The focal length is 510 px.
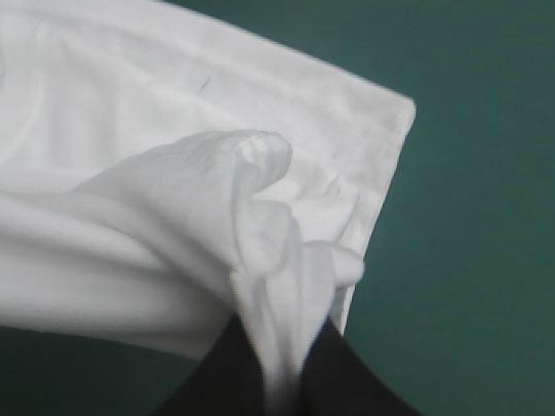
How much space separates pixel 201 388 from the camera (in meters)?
0.079

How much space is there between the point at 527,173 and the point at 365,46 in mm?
110

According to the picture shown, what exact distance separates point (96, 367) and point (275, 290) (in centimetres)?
18.7

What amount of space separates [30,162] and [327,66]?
15.0cm

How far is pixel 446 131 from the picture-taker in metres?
0.273

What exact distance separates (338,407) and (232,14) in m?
0.244

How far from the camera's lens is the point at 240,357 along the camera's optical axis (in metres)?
0.089

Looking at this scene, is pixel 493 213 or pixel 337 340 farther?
pixel 493 213

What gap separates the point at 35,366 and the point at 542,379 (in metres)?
0.254

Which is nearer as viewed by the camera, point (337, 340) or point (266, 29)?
point (337, 340)

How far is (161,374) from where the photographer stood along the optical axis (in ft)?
0.837

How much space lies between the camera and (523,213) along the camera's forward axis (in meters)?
0.270

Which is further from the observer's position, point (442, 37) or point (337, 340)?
point (442, 37)

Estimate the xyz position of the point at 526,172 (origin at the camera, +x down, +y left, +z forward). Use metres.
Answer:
(-0.019, -0.132, 0.272)

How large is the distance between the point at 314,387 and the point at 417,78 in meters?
0.230

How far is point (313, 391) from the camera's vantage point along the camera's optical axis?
0.078 meters

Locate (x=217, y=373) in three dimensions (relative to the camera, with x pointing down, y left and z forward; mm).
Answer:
(27, 10, 84)

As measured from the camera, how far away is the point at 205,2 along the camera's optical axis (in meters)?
0.275

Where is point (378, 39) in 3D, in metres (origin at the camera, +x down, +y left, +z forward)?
(-0.092, -0.055, 0.276)

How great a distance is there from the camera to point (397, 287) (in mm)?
264

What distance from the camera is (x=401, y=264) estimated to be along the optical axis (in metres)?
0.265
